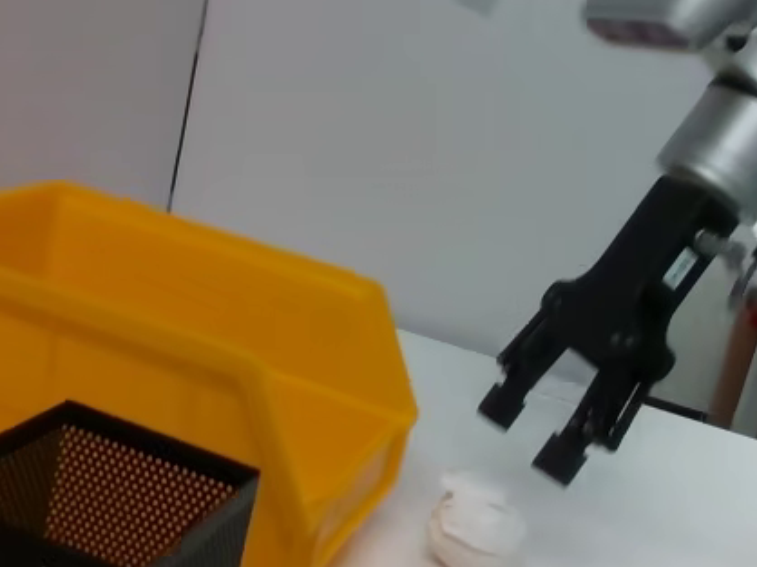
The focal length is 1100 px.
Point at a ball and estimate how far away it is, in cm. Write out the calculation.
Position in the image: (473, 528)
Endpoints: (432, 515), (520, 544)
Size in the image = √((520 - 432)² + (544 - 515)²) = 93 px
Actual size ≈ 4.5 cm
Depth = focal length · actual size / size in the image = 1100 · 4.5 / 93 = 53.2 cm
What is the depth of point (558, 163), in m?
0.827
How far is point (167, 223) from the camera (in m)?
0.561
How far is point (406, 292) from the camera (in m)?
0.868
